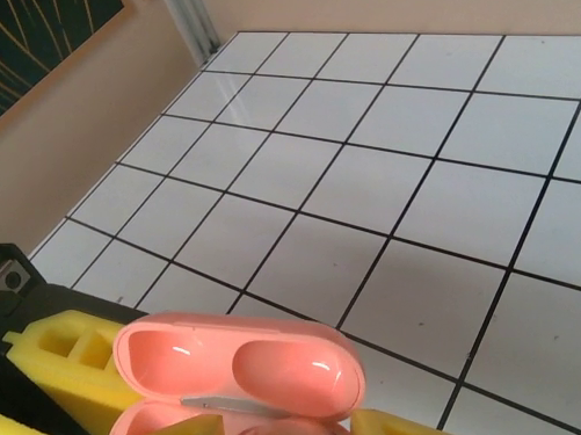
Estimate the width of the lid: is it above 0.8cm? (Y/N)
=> Y
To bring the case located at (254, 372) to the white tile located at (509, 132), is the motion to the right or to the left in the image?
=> right
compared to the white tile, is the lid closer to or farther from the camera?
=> closer
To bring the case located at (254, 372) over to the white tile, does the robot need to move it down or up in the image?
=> up
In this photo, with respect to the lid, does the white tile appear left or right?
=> right
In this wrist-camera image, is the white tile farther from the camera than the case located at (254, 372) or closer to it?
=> farther
